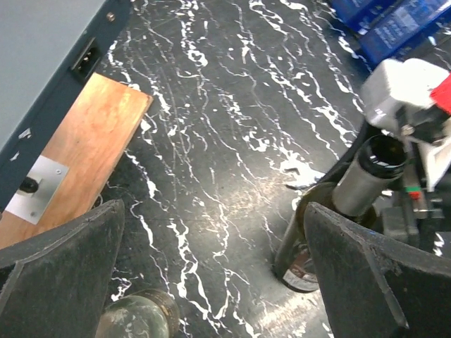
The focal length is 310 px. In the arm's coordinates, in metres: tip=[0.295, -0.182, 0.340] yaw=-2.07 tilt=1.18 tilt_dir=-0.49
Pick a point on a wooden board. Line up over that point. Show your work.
Wooden board: at (87, 144)
Going straight down, the gripper lands at: (218, 247)
Gap right in the picture: about -0.215 m
Gap up in the picture: about 0.162 m
Picture right, in the arm's axes = (cos(yaw), sin(yaw)) = (cos(-2.07), sin(-2.07)) = (-0.479, -0.878)
Picture up, in the arm's axes = (-sin(yaw), cos(yaw)) = (0.878, -0.479)
Move = gap right * picture right + gap up * picture up = -0.215 * (-0.479, -0.878) + 0.162 * (0.878, -0.479) = (0.245, 0.111) m
Target = tip + move = (0.295, -0.182) + (0.245, 0.111) = (0.540, -0.071) m
Length of the move = sqrt(0.245^2 + 0.111^2) = 0.269 m
Lined up already (within 0.02 m)? 0.269 >= 0.02, so no
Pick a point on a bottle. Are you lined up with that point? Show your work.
Bottle: at (349, 196)
Going straight down, the gripper lands at: (218, 247)
Gap right in the picture: about 0.093 m
Gap up in the picture: about 0.019 m
Picture right, in the arm's axes = (cos(yaw), sin(yaw)) = (cos(-2.07), sin(-2.07)) = (-0.479, -0.878)
Picture up, in the arm's axes = (-sin(yaw), cos(yaw)) = (0.878, -0.479)
Move = gap right * picture right + gap up * picture up = 0.093 * (-0.479, -0.878) + 0.019 * (0.878, -0.479) = (-0.028, -0.091) m
Target = tip + move = (0.295, -0.182) + (-0.028, -0.091) = (0.267, -0.273) m
Length of the move = sqrt((-0.028)^2 + (-0.091)^2) = 0.095 m
Lined up (within 0.02 m)? 0.095 >= 0.02, so no
